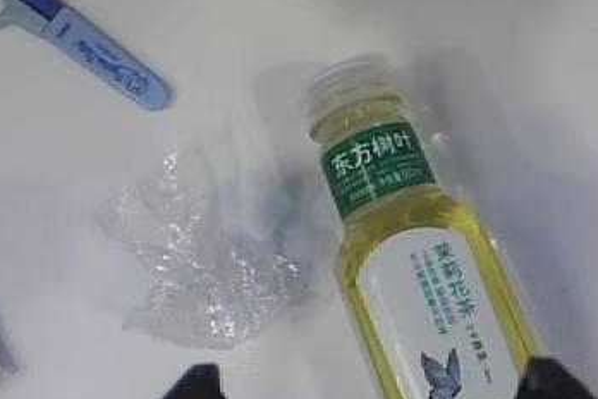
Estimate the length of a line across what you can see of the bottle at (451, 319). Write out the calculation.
Real size ≈ 5.9 cm
Endpoints: (364, 353), (515, 296)
Size in pixels = √((515 − 364)² + (353 − 296)²) = 161 px
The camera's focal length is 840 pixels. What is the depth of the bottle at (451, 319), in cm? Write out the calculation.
Depth = focal length × real size / size in pixels = 840 × 5.9 / 161 = 30.8 cm
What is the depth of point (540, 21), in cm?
38.2
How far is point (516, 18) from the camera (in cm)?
38.4
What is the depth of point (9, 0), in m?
0.403
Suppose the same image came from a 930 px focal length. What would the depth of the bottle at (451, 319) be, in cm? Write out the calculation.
Depth = focal length × real size / size in pixels = 930 × 5.9 / 161 = 34.1 cm
